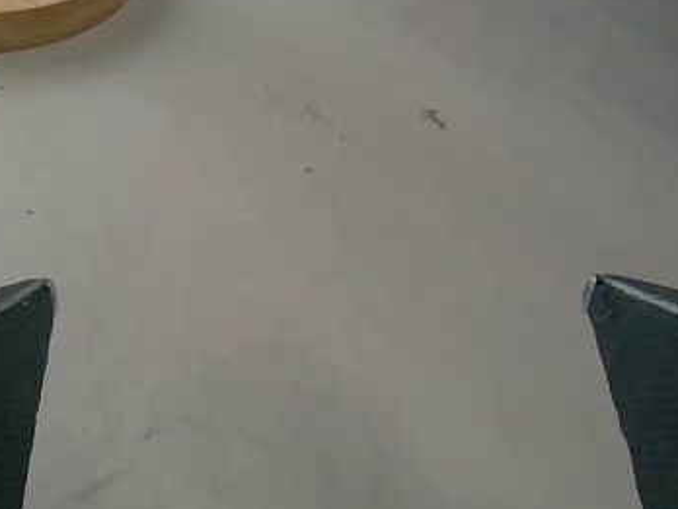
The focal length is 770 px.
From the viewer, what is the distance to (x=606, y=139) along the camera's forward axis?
230mm

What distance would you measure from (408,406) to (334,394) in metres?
0.014

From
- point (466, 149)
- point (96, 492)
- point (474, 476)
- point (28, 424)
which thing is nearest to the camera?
point (28, 424)

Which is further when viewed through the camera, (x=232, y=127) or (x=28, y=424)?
(x=232, y=127)

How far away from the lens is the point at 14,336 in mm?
84

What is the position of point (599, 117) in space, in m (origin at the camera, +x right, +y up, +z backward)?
(0.077, 0.040, -0.236)

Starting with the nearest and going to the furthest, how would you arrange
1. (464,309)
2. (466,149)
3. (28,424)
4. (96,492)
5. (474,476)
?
1. (28,424)
2. (96,492)
3. (474,476)
4. (464,309)
5. (466,149)

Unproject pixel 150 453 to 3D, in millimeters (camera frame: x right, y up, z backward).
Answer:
(-31, -33, -125)

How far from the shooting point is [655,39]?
28.4 cm

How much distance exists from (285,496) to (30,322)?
57mm

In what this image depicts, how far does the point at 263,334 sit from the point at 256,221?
3.0 centimetres

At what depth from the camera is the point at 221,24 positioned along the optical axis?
0.214 m

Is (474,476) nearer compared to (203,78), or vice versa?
(474,476)

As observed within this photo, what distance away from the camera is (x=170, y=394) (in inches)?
5.26

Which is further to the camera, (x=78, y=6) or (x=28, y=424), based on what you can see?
(x=78, y=6)

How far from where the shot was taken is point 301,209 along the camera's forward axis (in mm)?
174

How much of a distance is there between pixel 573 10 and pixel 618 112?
0.192 feet

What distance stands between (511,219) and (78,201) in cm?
10.2

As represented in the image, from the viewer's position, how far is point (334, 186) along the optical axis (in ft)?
0.599

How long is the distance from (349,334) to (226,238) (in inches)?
1.29

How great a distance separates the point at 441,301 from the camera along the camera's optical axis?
0.550ft

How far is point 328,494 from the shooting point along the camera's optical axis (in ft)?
0.426

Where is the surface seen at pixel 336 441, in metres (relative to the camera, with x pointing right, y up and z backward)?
(0.000, -0.033, -0.137)
